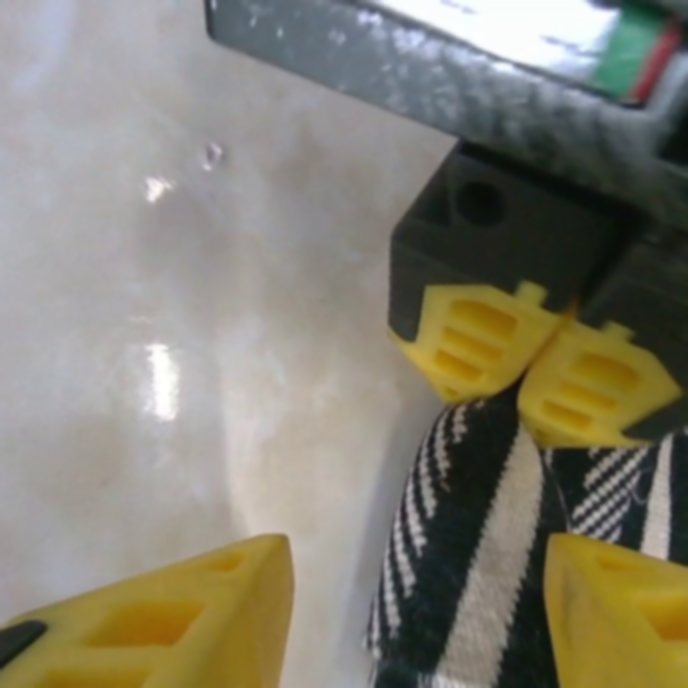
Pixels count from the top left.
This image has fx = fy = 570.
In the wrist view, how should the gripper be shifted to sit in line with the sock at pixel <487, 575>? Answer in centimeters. Lining the jaws up with the sock at pixel <487, 575> requires a translation of 1.2 cm to the right and 0.5 cm down.
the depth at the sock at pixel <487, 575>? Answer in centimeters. The depth of the sock at pixel <487, 575> is 9.7 cm.
